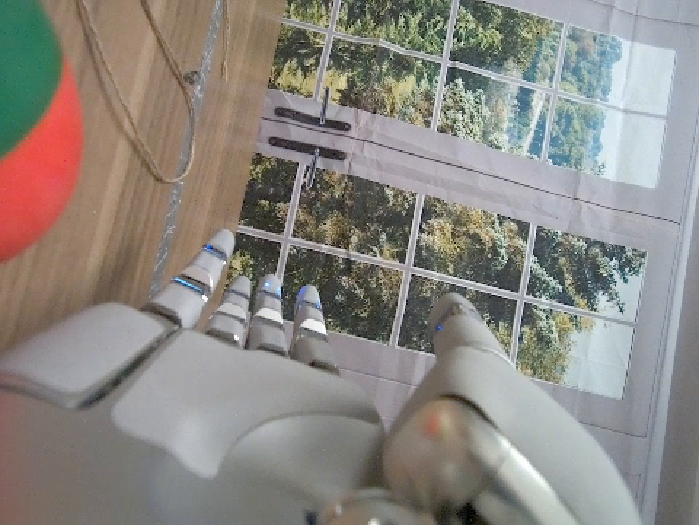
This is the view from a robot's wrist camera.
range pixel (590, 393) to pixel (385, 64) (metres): 0.609
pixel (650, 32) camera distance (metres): 0.646
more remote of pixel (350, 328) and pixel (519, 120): pixel (519, 120)
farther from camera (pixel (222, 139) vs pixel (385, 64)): pixel (385, 64)
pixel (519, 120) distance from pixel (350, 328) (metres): 0.436
